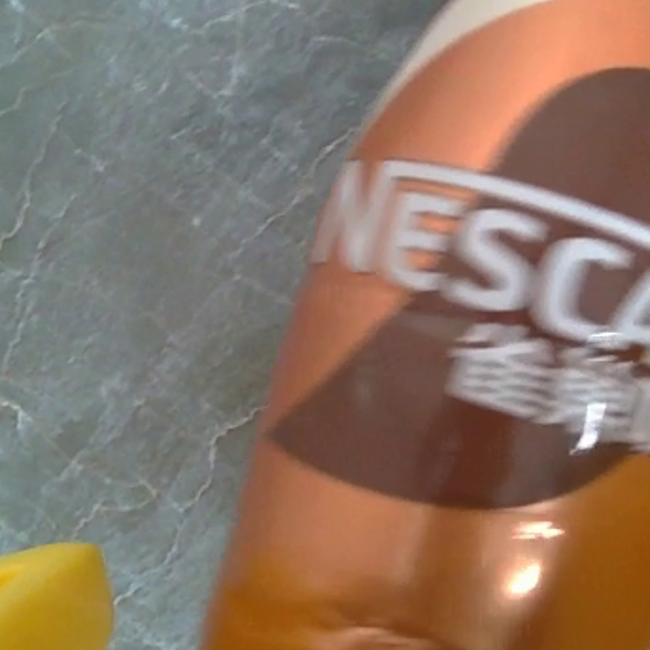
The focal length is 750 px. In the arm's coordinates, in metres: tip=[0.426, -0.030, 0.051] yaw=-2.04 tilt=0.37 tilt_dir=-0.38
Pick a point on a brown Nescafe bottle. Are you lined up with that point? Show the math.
Brown Nescafe bottle: pixel (501, 426)
Where the gripper would land: (436, 579)
Gap right in the image ≈ 0.007 m
Gap up in the image ≈ 0.025 m
Image right, in the arm's axes = (cos(yaw), sin(yaw)) = (cos(-2.04), sin(-2.04)) = (-0.452, -0.892)
Image up, in the arm's axes = (-sin(yaw), cos(yaw)) = (0.892, -0.452)
Move = gap right * image right + gap up * image up = 0.007 * (-0.452, -0.892) + 0.025 * (0.892, -0.452) = (0.019, -0.018) m
Goal = tip + move = (0.426, -0.030) + (0.019, -0.018) = (0.445, -0.048) m
Length of the move = sqrt(0.019^2 + (-0.018)^2) = 0.026 m
Lined up (within 0.02 m)? 0.026 >= 0.02, so no
